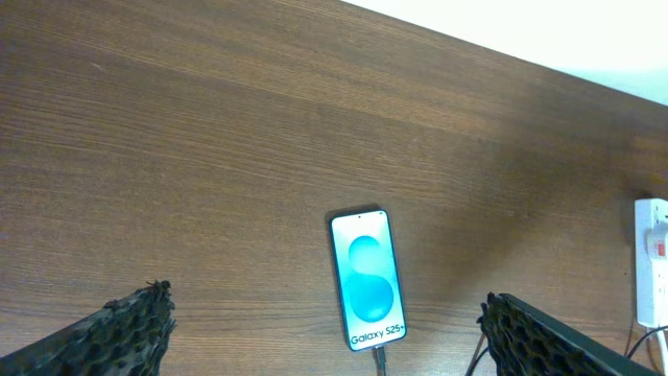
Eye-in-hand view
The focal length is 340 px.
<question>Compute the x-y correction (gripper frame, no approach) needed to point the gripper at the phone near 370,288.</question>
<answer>Right 0.042 metres, down 0.213 metres</answer>
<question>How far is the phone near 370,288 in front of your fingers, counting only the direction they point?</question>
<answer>0.240 metres</answer>
